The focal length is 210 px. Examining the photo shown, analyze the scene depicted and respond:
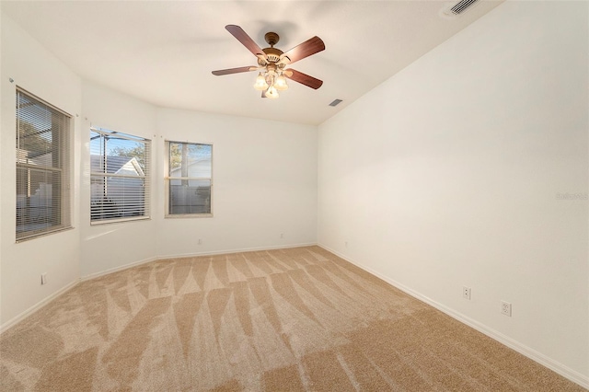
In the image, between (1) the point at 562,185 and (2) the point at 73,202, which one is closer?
(1) the point at 562,185

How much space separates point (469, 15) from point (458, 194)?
1.72 m

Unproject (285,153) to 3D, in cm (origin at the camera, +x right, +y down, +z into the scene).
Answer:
(-21, -103, 512)

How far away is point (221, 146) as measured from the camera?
4613 millimetres

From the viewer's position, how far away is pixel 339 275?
342 cm

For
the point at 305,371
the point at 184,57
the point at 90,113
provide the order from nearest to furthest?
the point at 305,371
the point at 184,57
the point at 90,113

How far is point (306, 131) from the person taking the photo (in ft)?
17.4

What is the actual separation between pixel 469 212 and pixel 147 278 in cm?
435

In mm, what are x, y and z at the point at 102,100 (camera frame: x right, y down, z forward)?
(-3033, -1506, 3379)

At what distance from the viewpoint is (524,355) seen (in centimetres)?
176

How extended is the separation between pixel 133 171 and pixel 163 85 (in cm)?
166

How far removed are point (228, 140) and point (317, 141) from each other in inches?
84.4

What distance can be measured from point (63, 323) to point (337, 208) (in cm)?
419

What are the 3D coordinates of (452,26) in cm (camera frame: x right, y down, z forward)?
(160, -172, 217)

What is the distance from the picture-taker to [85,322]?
86.5 inches

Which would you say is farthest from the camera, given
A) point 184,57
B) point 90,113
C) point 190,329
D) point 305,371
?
point 90,113

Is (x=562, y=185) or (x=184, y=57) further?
(x=184, y=57)

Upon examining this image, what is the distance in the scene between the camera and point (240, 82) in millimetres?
3232

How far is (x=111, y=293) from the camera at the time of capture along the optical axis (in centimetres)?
284

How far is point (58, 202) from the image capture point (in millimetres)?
2854

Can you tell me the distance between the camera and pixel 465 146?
222cm

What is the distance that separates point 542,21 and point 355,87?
2.03m

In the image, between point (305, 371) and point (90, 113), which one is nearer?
point (305, 371)
